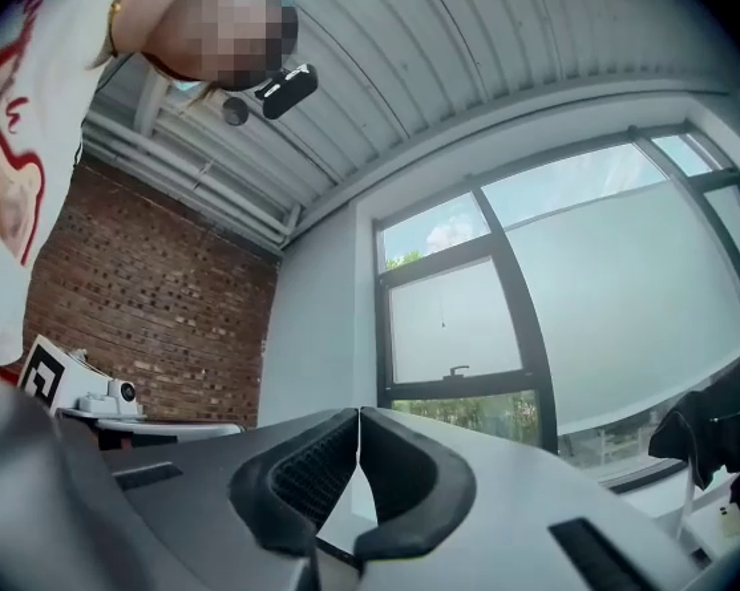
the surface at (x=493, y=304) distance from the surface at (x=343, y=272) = 105.2 centimetres
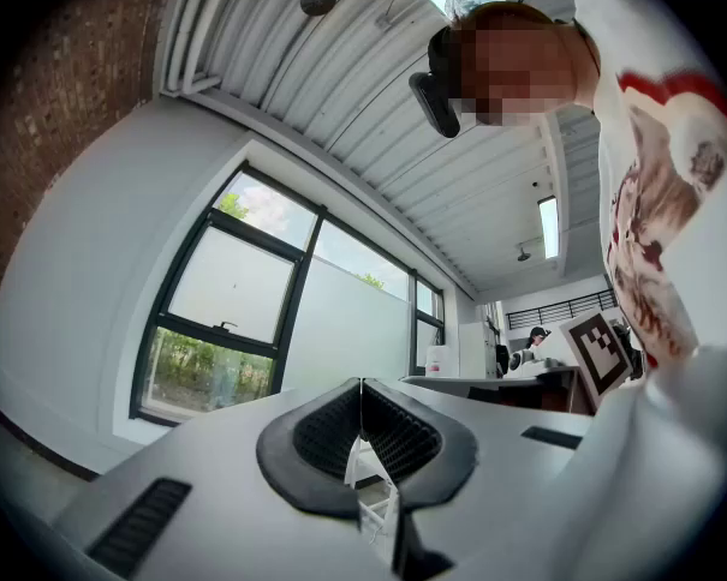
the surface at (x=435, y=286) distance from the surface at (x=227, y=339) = 339.7 centimetres
